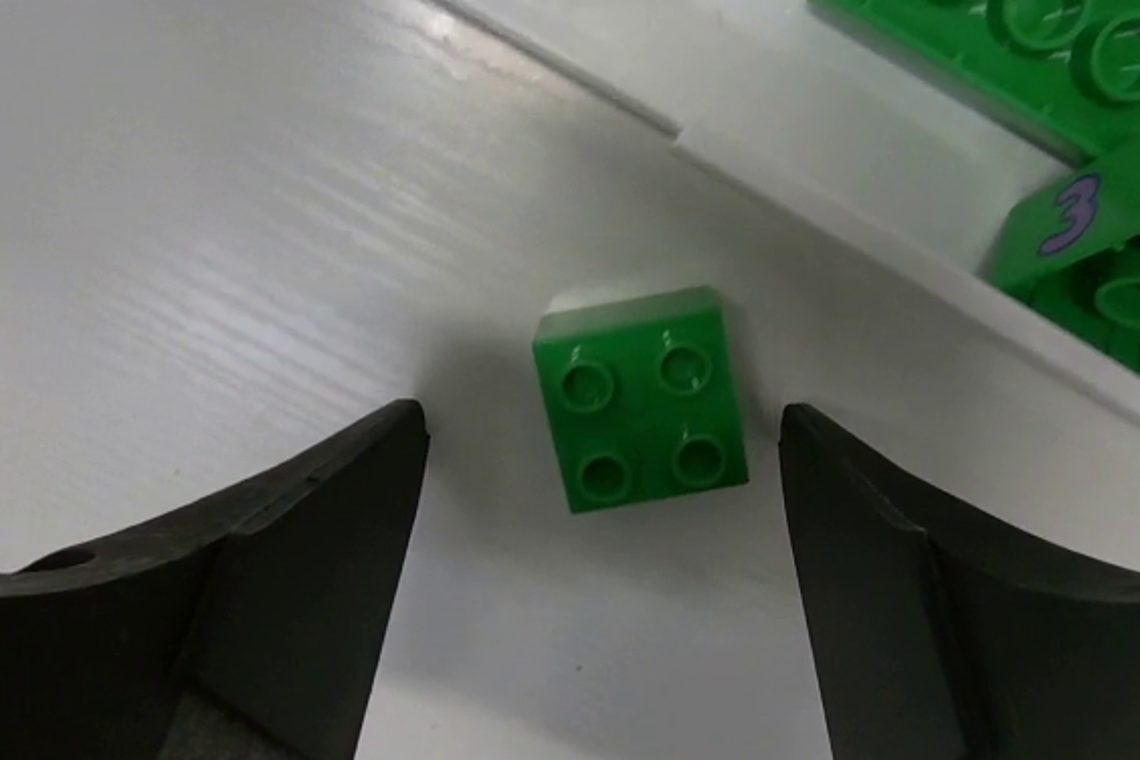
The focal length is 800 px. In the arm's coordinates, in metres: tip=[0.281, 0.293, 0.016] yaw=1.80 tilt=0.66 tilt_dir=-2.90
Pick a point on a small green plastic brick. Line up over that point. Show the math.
Small green plastic brick: at (637, 376)
Spot straight below the gripper: (599, 421)
Gap right in the image ≈ 0.008 m
Gap up in the image ≈ 0.015 m
Image right, in the arm's axes = (cos(yaw), sin(yaw)) = (cos(1.80), sin(1.80)) = (-0.227, 0.974)
Image up, in the arm's axes = (-sin(yaw), cos(yaw)) = (-0.974, -0.227)
Move = gap right * image right + gap up * image up = 0.008 * (-0.227, 0.974) + 0.015 * (-0.974, -0.227) = (-0.016, 0.004) m
New position = tip + move = (0.281, 0.293) + (-0.016, 0.004) = (0.265, 0.297) m
Length of the move = sqrt((-0.016)^2 + 0.004^2) = 0.016 m
Already lined up (within 0.02 m)? 0.016 < 0.02, so yes
